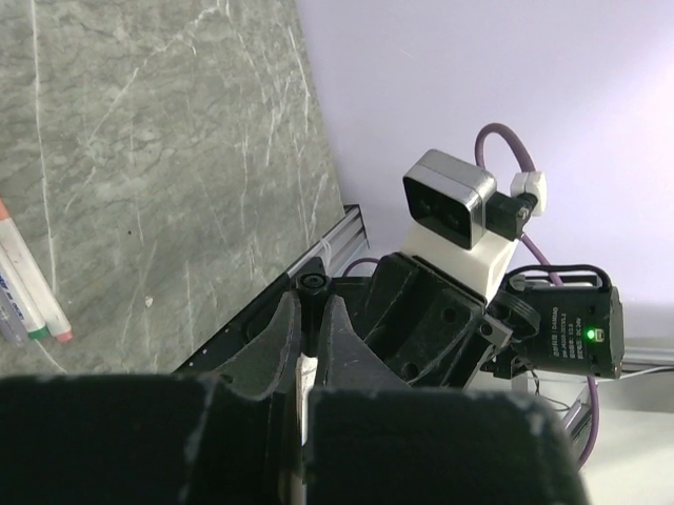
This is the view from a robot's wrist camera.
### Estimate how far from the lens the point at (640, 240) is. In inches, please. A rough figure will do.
25 inches

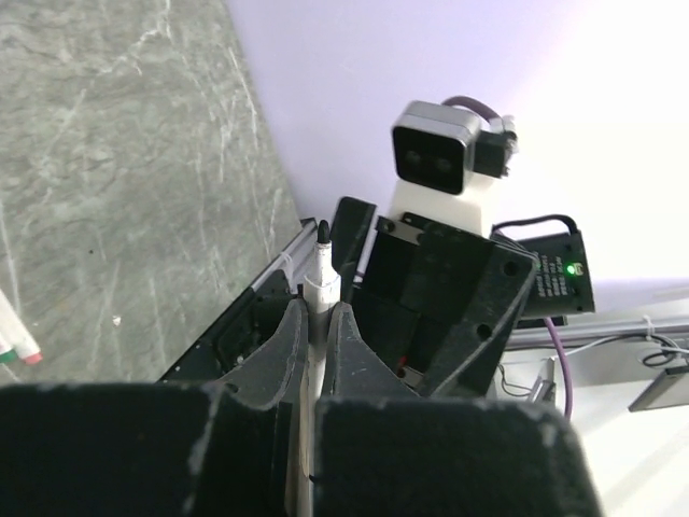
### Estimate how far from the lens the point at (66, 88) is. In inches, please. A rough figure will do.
14 inches

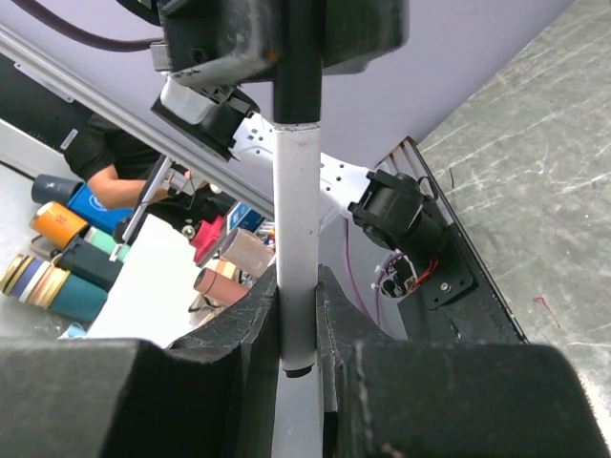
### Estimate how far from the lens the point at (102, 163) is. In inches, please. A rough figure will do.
49 inches

